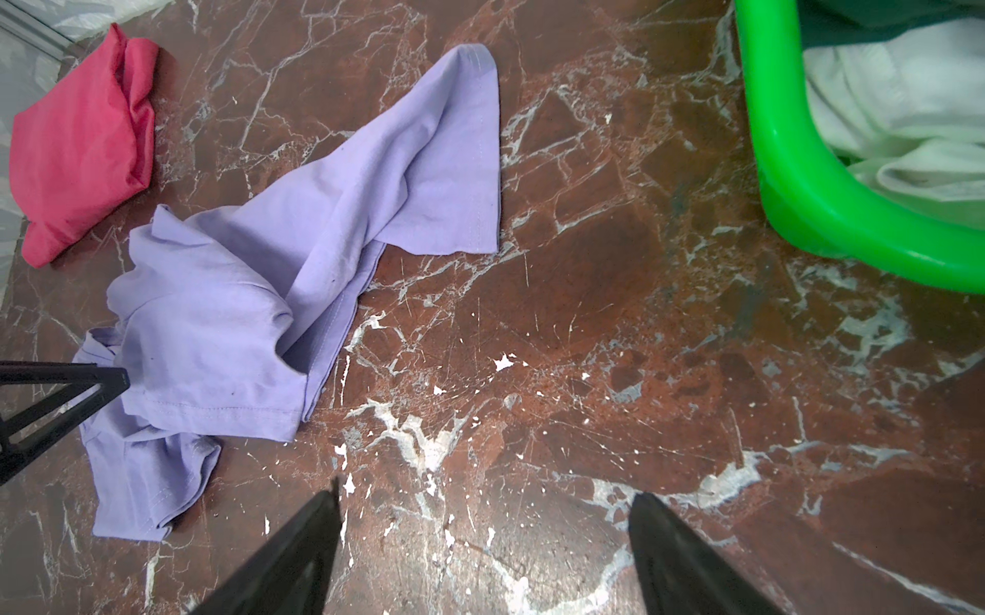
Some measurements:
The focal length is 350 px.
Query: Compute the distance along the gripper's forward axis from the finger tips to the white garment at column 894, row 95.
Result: In the pointing direction, the distance still to close between the jaws and the white garment at column 894, row 95 is 116 mm.
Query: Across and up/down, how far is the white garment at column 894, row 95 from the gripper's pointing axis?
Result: To line the gripper up with the white garment at column 894, row 95 in its own frame, it should move 188 mm right and 98 mm up.
